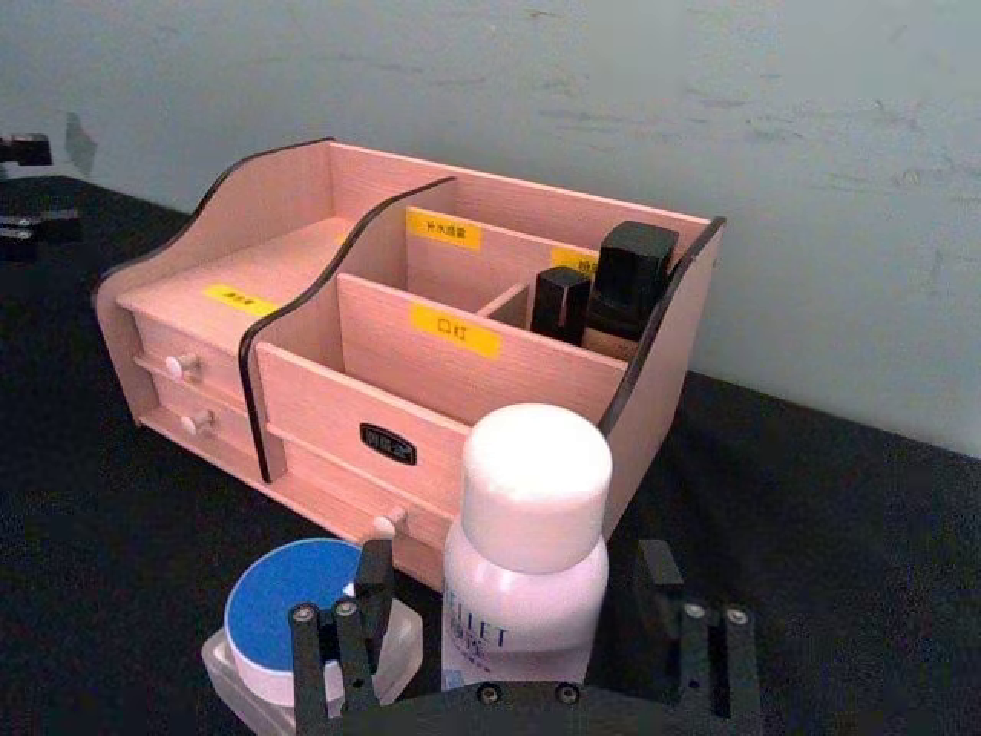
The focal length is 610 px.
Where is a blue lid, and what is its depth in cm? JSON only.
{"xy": [304, 571], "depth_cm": 21.7}
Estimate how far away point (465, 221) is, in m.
0.329
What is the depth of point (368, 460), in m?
0.270
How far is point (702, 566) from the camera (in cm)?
29.3
